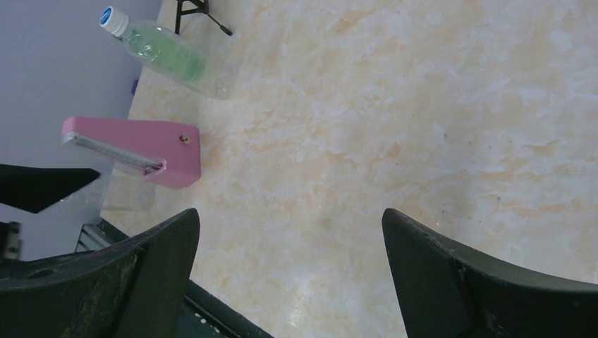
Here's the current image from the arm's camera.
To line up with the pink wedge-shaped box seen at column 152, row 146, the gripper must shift left.
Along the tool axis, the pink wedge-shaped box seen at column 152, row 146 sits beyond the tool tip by 28.3 cm.
